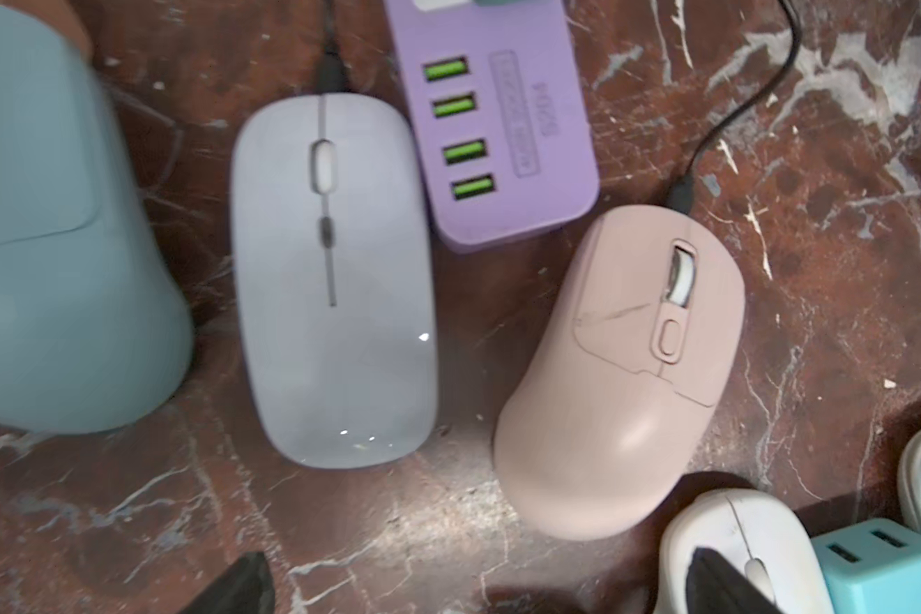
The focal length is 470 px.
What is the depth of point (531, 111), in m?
0.134
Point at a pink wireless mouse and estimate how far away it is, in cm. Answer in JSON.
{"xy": [617, 370], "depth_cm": 13.8}
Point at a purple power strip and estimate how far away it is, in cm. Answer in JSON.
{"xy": [500, 131], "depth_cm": 13.4}
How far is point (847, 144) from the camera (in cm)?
17.7
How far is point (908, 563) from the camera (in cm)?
16.2
